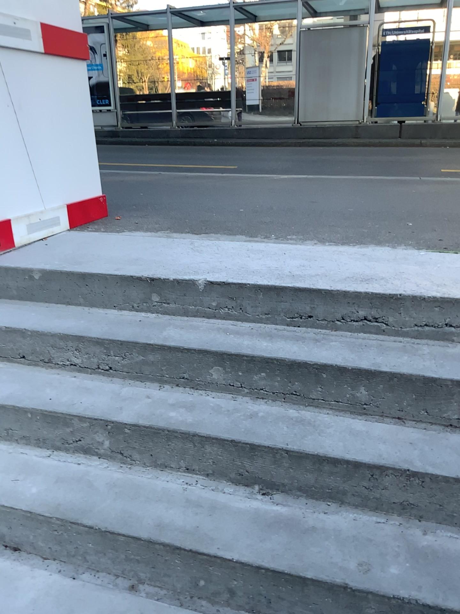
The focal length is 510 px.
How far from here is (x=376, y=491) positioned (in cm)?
150

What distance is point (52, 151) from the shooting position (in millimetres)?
2900

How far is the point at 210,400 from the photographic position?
178 cm

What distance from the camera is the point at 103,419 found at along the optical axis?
1.74m

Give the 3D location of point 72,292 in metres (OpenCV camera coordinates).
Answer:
(-0.70, -0.03, 2.27)

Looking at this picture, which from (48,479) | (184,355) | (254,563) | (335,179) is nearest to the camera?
(254,563)

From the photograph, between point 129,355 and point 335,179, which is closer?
point 129,355

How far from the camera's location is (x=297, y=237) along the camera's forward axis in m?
2.71

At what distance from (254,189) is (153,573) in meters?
3.24

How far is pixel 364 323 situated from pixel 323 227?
3.89 feet

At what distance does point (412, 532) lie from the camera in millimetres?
1424

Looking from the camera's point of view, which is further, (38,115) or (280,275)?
(38,115)

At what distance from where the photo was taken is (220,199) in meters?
3.78

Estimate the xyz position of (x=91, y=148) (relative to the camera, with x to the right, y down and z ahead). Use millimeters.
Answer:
(-901, -989, 3316)

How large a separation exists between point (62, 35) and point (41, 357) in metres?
1.91

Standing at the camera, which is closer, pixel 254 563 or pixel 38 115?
pixel 254 563

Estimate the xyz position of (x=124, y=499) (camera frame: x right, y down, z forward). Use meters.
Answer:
(-0.33, 0.62, 1.58)

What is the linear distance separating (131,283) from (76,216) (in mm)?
1196

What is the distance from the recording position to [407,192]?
13.6ft

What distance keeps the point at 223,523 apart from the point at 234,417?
0.34 m

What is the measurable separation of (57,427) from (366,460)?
3.48ft

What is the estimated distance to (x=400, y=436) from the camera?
5.13ft

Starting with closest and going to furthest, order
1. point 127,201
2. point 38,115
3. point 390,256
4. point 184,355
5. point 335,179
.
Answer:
point 184,355, point 390,256, point 38,115, point 127,201, point 335,179
